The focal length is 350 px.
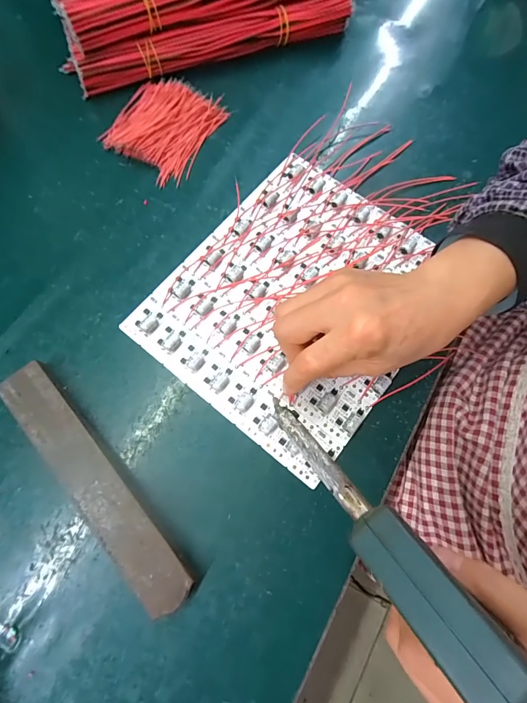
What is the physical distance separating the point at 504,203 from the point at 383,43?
0.893 feet

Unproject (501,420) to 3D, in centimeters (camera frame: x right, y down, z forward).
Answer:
(20.7, 6.0, 30.8)

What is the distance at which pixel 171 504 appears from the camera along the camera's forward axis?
25.6 centimetres

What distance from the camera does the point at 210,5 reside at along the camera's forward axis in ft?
1.16

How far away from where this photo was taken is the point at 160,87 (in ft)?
1.22

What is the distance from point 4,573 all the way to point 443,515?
0.35 m

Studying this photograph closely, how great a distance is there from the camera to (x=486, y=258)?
24.2 cm

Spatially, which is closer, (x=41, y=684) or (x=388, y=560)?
(x=388, y=560)

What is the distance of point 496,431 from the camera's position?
1.007 feet

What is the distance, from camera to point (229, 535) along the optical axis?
0.834 feet

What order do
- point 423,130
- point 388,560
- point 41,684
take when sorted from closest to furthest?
point 388,560, point 41,684, point 423,130

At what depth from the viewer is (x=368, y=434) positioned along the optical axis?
27.8 cm

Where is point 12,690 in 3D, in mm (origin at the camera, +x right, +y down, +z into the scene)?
(-158, 214, 224)

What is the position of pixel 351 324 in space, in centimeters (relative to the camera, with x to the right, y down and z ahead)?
(5.2, -1.6, 20.9)

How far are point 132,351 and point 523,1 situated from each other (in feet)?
2.06

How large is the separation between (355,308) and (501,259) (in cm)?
11.5

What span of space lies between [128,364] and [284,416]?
5.54 inches

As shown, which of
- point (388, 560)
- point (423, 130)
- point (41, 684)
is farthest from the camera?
point (423, 130)

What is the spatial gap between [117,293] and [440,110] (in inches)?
14.95

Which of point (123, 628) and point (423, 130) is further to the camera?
point (423, 130)

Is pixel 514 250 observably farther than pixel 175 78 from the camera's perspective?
No

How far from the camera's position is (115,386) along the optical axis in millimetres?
285

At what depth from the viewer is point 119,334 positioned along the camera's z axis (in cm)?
29.6
